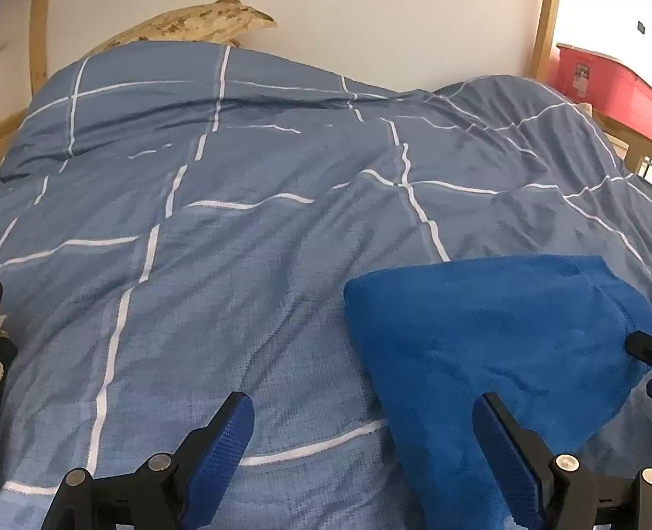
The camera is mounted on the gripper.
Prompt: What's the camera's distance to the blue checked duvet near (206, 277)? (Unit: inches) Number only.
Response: 11

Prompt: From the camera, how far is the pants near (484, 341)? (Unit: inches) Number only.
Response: 7

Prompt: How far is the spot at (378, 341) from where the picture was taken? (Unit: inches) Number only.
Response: 8

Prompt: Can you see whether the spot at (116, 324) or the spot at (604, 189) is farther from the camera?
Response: spot at (604, 189)

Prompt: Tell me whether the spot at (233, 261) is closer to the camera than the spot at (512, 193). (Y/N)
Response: Y

